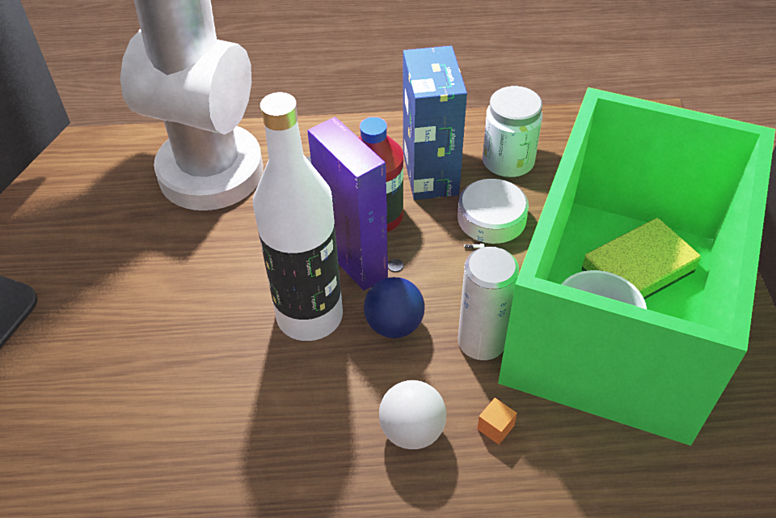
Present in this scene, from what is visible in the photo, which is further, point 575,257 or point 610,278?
point 575,257

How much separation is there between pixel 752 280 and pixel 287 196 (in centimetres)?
42.6

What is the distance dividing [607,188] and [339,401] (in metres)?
0.42

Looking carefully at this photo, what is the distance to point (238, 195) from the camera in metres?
1.01

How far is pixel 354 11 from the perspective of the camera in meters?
2.48

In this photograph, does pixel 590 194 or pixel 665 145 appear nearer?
pixel 665 145

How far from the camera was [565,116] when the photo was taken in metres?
1.13

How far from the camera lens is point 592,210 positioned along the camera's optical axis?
1.01 metres

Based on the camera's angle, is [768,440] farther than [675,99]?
No

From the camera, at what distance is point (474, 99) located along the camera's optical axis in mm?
2201

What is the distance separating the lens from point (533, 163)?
1.04 metres

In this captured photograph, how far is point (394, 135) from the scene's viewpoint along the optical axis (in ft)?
3.63

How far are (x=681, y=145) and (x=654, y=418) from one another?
0.31 meters

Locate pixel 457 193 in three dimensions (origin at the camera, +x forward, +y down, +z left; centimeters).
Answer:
(102.6, -8.3, -8.9)

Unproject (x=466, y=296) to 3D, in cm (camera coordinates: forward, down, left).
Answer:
(80.0, 3.8, -7.9)

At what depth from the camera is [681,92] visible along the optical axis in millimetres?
2207

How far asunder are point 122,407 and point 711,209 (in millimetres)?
699
